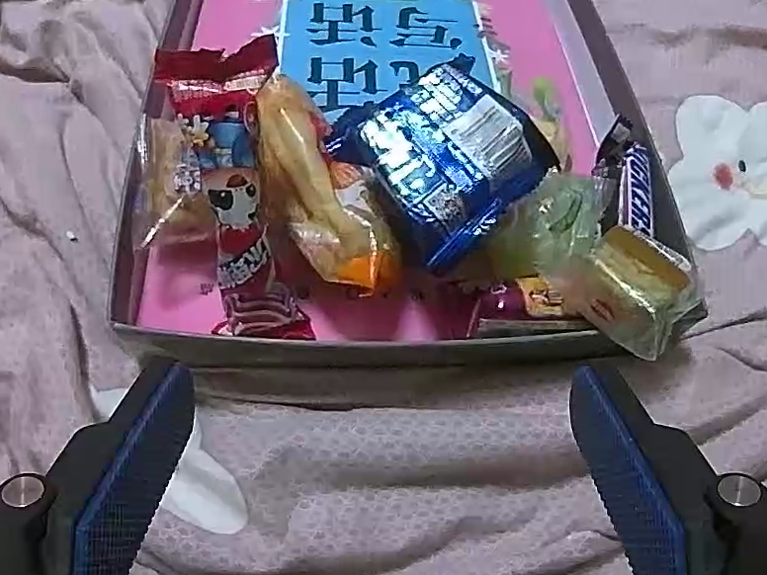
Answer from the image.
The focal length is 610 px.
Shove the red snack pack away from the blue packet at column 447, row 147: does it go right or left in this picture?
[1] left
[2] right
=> [1] left
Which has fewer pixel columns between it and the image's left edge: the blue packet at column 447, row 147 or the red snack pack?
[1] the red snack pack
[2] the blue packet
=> [1] the red snack pack
